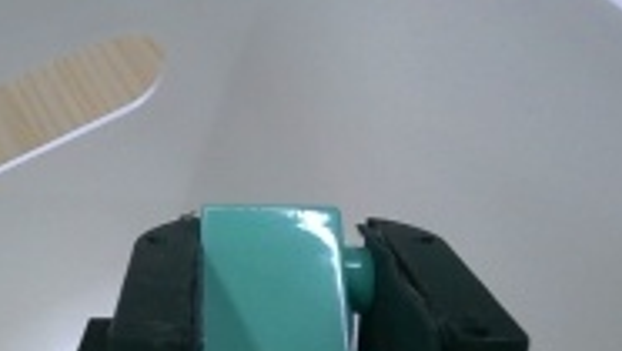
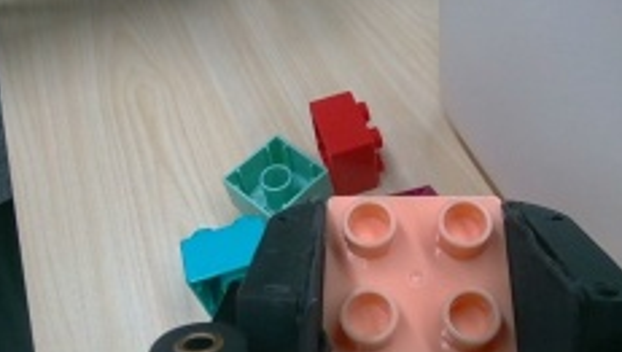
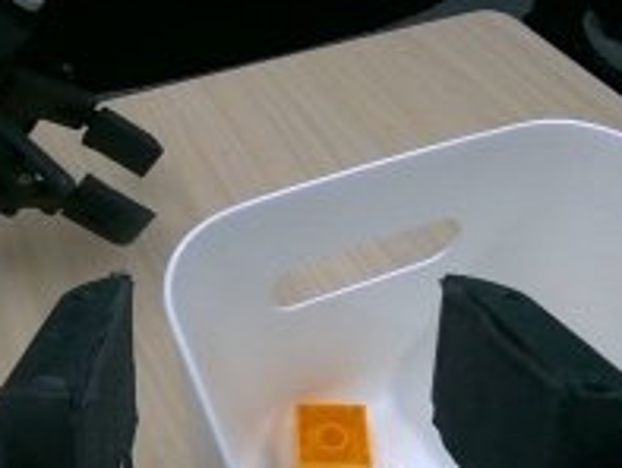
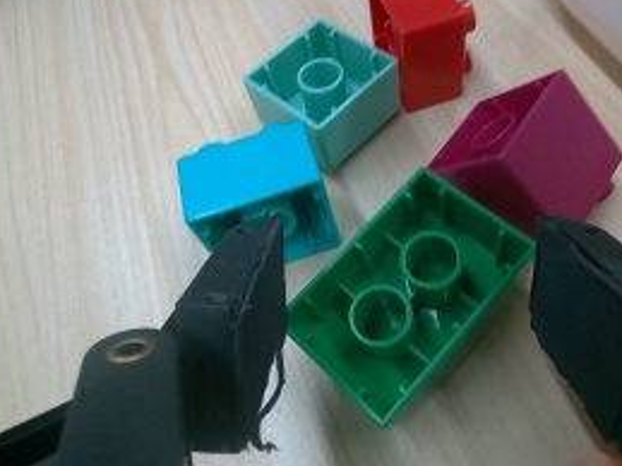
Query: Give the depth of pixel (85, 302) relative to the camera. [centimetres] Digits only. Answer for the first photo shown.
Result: 22.4
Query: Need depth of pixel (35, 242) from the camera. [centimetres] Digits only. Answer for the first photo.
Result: 19.4
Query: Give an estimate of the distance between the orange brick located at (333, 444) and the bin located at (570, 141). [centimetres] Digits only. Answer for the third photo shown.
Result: 15.4
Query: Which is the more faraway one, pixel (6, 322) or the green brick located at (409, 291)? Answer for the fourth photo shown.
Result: pixel (6, 322)
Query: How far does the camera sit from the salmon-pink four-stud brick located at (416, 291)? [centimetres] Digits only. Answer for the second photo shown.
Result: 9.6
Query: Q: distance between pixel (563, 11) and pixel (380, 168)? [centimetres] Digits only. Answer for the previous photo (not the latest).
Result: 140.8
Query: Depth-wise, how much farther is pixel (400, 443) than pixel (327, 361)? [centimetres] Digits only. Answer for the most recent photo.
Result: 2.0
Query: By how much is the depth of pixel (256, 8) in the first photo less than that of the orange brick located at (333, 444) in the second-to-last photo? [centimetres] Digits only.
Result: 12.2
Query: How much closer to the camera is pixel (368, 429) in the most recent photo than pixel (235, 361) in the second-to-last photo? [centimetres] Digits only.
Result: 14.7
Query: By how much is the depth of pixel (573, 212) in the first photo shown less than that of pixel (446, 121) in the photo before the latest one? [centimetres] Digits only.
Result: 35.7
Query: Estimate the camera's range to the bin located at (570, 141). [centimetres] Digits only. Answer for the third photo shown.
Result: 26.2
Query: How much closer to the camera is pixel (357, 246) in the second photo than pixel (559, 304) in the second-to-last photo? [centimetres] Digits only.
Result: 19.8
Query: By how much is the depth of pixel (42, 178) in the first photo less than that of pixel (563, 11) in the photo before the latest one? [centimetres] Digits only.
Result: 130.8
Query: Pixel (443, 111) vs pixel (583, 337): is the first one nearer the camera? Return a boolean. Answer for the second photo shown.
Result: false
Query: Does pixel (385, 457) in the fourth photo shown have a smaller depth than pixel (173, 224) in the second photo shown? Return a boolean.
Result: true
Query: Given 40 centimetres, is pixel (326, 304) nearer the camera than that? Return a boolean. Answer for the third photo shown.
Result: true
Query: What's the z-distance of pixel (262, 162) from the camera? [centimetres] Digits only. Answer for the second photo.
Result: 25.2
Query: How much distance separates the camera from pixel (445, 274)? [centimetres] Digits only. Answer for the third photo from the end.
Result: 9.8
